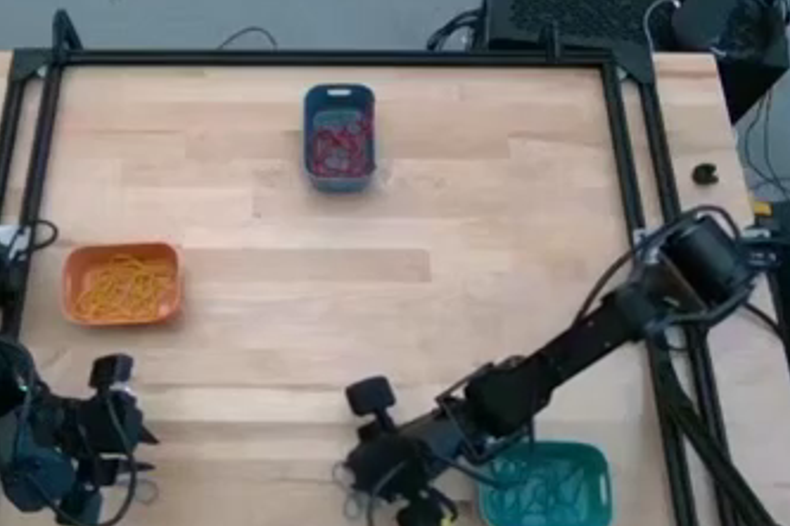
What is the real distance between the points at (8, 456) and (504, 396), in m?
0.47
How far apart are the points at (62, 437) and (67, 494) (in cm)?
6.9
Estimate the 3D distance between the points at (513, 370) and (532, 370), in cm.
2.0
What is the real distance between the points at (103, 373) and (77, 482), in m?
0.12
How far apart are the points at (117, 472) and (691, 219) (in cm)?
62.9
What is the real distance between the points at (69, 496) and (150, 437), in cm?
11.7
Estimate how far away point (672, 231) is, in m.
0.68
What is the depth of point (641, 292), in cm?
66.9
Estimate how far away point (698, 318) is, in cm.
65.4
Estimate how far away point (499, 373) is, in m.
0.76
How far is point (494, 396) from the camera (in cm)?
76.6
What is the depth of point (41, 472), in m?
0.68
